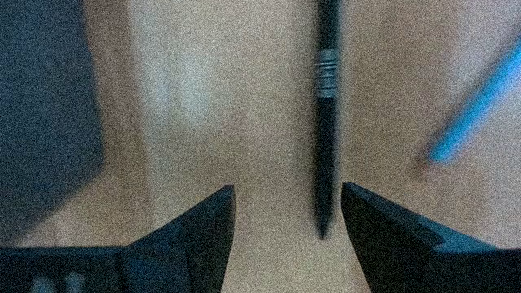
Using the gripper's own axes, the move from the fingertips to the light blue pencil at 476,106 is 84 mm right, 34 mm up and 18 mm forward.
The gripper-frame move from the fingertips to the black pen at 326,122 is 17 mm right, 28 mm up and 13 mm forward.
